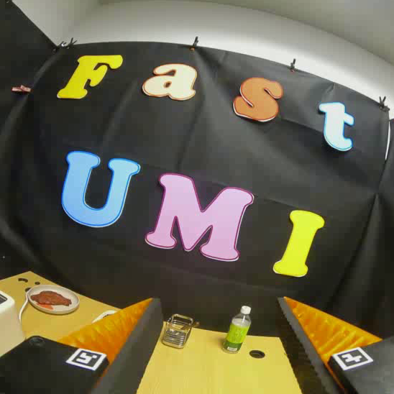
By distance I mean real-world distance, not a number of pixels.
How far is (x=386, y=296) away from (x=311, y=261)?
1.250 feet

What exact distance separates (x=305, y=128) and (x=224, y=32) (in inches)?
28.87

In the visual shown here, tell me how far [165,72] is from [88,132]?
17.69 inches

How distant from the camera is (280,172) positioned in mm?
851

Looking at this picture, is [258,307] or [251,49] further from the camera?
[251,49]

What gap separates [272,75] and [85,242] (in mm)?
1129

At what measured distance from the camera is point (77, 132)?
0.898 metres

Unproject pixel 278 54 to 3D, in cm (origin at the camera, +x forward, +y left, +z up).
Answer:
(90.1, -36.8, 81.1)

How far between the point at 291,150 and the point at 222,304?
29.32 inches

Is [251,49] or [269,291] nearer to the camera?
[269,291]

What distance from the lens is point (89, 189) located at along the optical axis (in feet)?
2.871

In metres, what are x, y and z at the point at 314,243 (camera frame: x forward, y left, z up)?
(0.826, -0.455, -0.207)

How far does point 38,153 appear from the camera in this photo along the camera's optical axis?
900 mm

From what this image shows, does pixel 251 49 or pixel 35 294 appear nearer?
pixel 35 294

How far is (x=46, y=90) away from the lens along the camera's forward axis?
928mm

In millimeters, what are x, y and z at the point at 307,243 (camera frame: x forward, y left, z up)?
(830, -430, -206)

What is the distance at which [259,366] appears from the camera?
530 mm

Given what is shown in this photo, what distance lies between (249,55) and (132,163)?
0.774 meters

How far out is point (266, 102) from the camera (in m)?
0.871

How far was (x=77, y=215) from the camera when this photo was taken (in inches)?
34.21

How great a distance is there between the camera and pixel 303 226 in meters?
0.835
